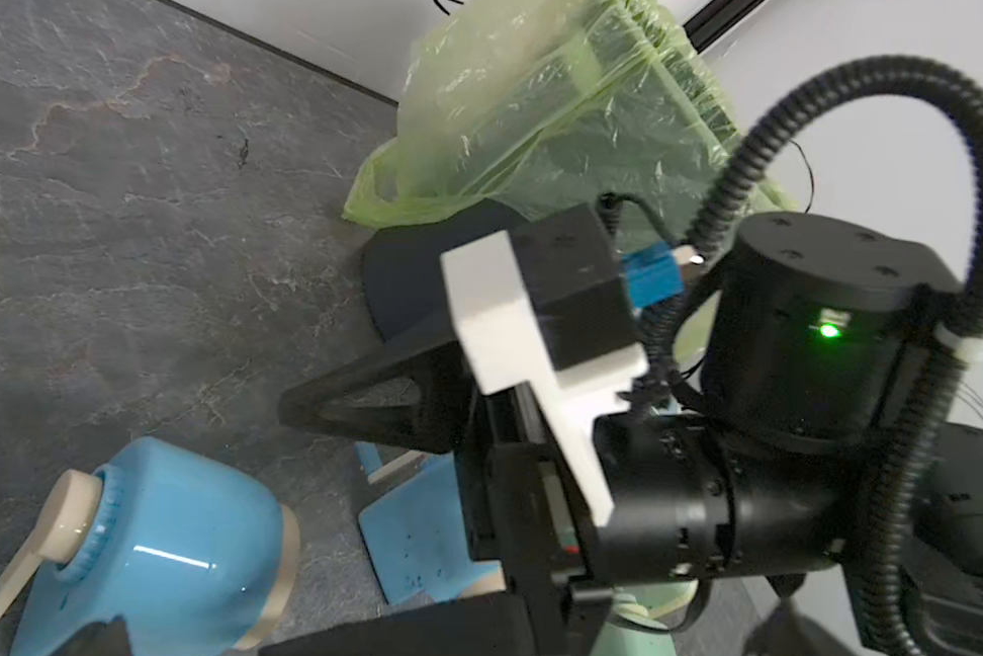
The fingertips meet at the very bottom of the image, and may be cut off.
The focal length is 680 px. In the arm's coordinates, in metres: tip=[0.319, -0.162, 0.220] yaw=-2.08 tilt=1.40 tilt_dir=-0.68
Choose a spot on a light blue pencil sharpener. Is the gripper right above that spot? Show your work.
Light blue pencil sharpener: at (162, 542)
Where the gripper would land: below the image
Gap right in the image ≈ 0.006 m
Gap up in the image ≈ 0.067 m
Image right, in the arm's axes = (cos(yaw), sin(yaw)) = (cos(-2.08), sin(-2.08)) = (-0.487, -0.873)
Image up, in the arm's axes = (-sin(yaw), cos(yaw)) = (0.873, -0.487)
Move = gap right * image right + gap up * image up = 0.006 * (-0.487, -0.873) + 0.067 * (0.873, -0.487) = (0.056, -0.038) m
New position = tip + move = (0.319, -0.162) + (0.056, -0.038) = (0.375, -0.200) m
Length of the move = sqrt(0.056^2 + (-0.038)^2) = 0.068 m
Lined up (within 0.02 m)? 0.068 >= 0.02, so no
